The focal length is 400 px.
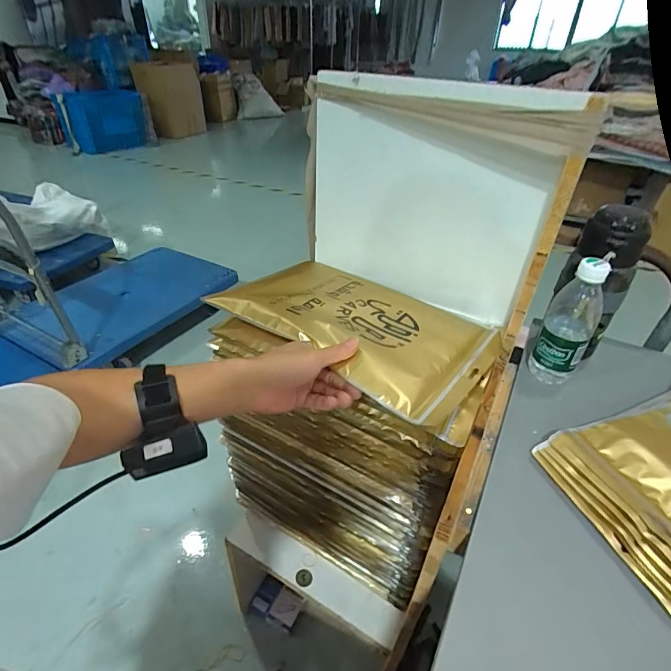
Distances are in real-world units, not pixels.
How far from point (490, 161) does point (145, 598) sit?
1136 mm

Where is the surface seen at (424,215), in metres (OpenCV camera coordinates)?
(0.129, -0.175, 0.587)

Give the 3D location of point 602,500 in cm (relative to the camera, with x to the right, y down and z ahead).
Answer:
(26.7, 16.5, 40.4)

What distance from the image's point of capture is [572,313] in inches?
22.06

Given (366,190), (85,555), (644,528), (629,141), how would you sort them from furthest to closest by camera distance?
(629,141), (85,555), (366,190), (644,528)

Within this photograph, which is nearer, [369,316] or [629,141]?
[369,316]

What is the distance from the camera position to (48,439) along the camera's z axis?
0.291m

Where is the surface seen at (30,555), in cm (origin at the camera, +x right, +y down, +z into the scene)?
(-73.3, 52.9, 97.3)

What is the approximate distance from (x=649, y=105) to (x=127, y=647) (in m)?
3.000

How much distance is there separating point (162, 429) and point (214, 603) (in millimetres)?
785

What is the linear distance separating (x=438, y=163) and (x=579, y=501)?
42.4 centimetres

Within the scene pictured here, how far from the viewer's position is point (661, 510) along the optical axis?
15.39 inches

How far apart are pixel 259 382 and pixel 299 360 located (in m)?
0.048

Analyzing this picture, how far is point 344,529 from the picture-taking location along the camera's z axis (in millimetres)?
646

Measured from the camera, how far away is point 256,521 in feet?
2.530

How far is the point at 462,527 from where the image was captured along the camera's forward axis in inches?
16.33

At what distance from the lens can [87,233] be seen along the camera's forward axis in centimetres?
203.4

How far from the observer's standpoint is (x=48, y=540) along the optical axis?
1004 mm

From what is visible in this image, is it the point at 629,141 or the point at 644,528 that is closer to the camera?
the point at 644,528

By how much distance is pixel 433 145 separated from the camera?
0.508m

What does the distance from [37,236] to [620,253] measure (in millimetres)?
2250

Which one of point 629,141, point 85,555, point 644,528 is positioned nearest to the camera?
point 644,528

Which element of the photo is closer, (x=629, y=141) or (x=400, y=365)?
(x=400, y=365)
